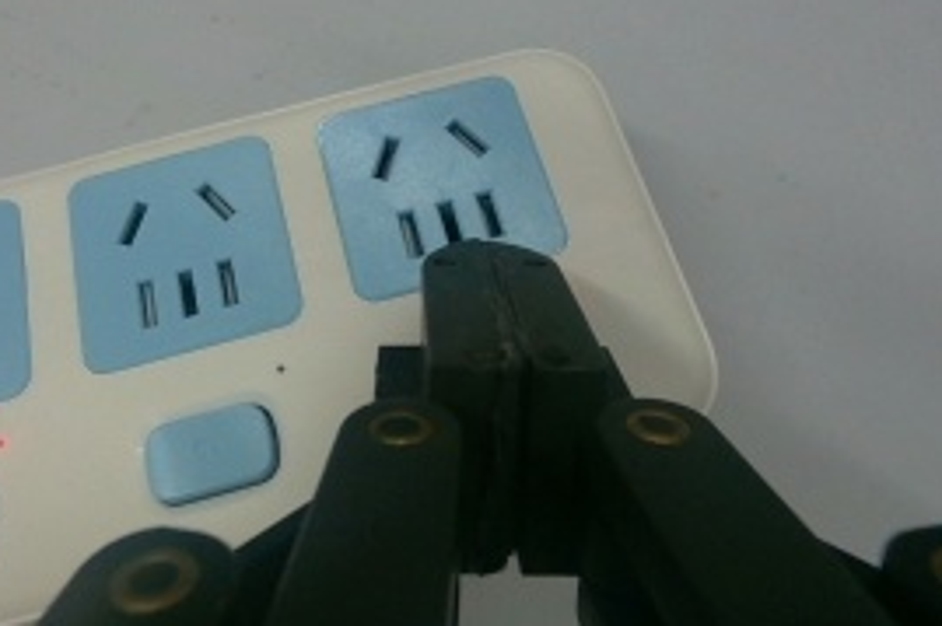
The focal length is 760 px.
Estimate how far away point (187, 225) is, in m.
0.121
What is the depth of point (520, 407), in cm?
7.5
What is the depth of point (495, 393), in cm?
7.5
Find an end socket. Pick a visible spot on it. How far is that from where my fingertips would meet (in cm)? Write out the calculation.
Where the fingertips would meet: pixel (475, 309), depth ≈ 11.2 cm
End socket: pixel (439, 180), depth ≈ 12.2 cm
Ahead = object depth − fingertip depth = 12.2 − 11.2 = 1.0 cm
Right of the fingertips ≈ -0.5 cm
Down from the fingertips ≈ -2.0 cm
Total distance = √(ahead² + right² + down²) = √(1.0² + (-0.5)² + (-2.0)²) = 2.3 cm
